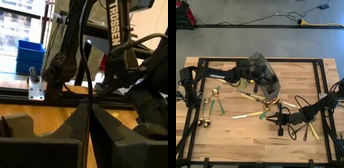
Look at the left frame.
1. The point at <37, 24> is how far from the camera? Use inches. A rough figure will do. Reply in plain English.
Relative to the camera, the point at <37, 24> sits at a depth of 109 inches.
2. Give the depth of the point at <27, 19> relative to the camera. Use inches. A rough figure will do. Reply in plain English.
In camera coordinates, the point at <27, 19> has a depth of 105 inches.
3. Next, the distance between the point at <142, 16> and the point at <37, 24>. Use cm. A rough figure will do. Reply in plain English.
The real-world distance between the point at <142, 16> and the point at <37, 24> is approximately 187 centimetres.
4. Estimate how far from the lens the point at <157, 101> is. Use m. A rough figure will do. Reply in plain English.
The camera sees the point at <157, 101> at a depth of 0.27 metres.
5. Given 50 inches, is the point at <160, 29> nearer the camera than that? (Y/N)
N
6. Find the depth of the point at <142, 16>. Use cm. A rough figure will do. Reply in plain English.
The distance between the lens and the point at <142, 16> is 265 centimetres.
